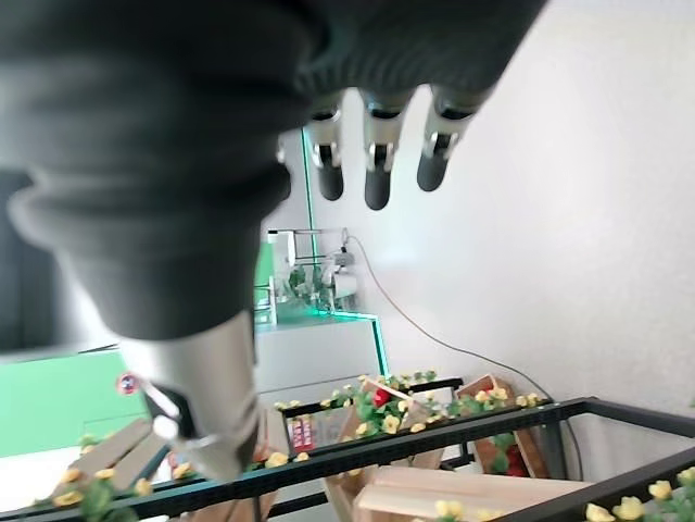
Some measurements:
> How far is the spot at pixel (460,375) from me, looking through this camera?
146.7 centimeters
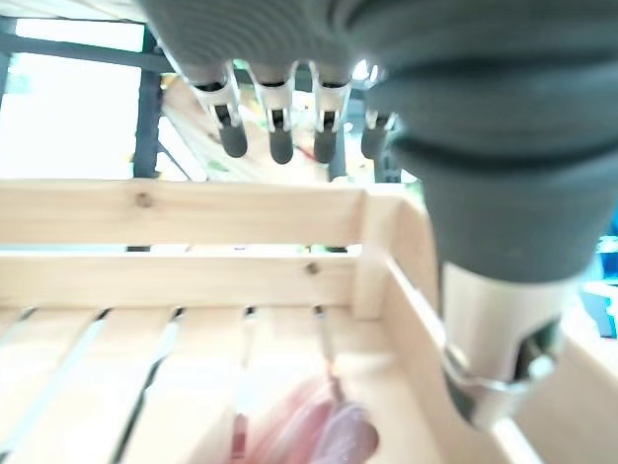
> How far is the spot at pixel (291,319) from me, looking through this camera?
28.2 centimeters
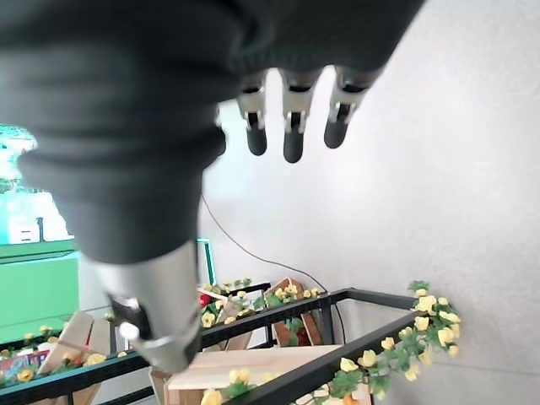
> How far is the spot at pixel (153,161) from me, looking through this camera?
6.2 centimeters
